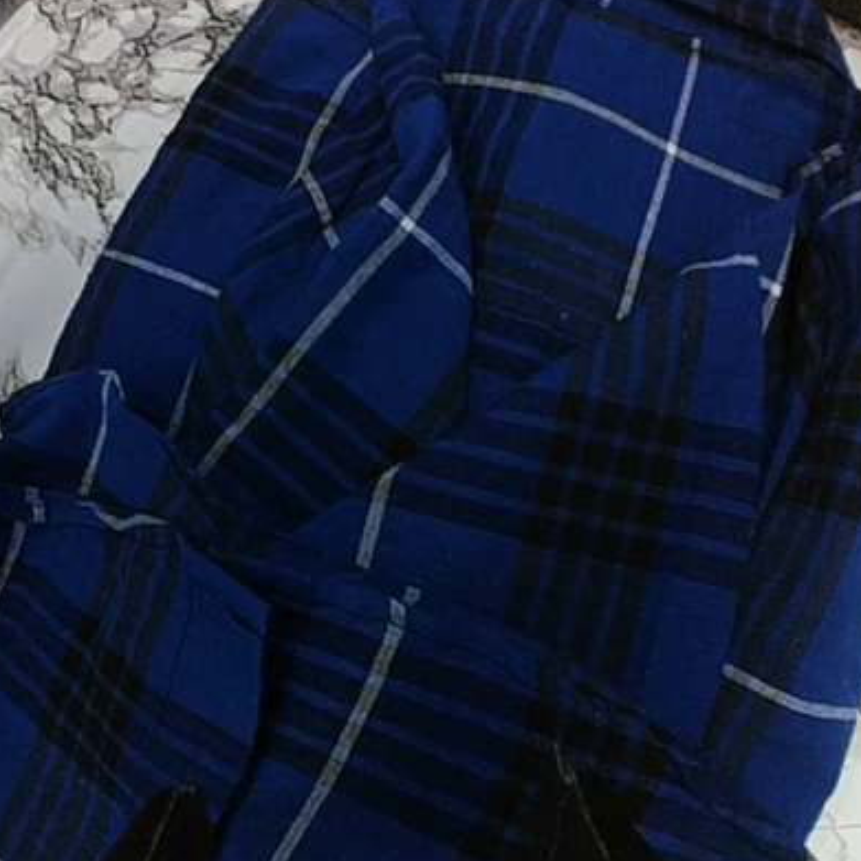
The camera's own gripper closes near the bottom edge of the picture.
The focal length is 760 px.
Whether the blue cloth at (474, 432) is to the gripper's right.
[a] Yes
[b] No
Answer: a
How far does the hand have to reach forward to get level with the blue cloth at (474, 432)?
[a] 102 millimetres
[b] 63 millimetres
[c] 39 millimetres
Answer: a
